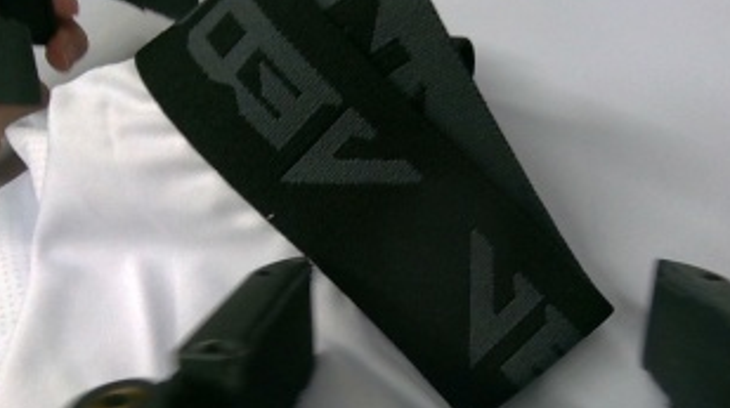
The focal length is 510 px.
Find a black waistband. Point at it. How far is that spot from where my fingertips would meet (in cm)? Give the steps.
Where the fingertips would meet: at (469, 291), depth ~ 11.2 cm
Black waistband: at (402, 192), depth ~ 9.8 cm
Ahead = object depth - fingertip depth = 9.8 - 11.2 = -1.4 cm
Right of the fingertips ~ -1.4 cm
Down from the fingertips ~ -2.0 cm
Straight-line distance = sqrt(ahead**2 + right**2 + down**2) = sqrt((-1.4)**2 + (-1.4)**2 + (-2.0)**2) = 2.8 cm
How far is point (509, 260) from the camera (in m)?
0.10
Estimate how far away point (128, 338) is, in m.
0.10
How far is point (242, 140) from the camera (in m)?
0.10
